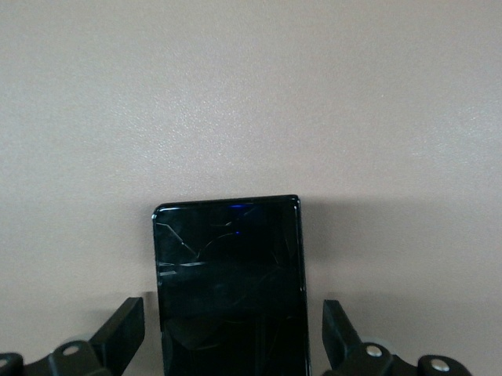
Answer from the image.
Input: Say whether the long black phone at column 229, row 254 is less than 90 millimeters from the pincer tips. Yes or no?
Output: yes
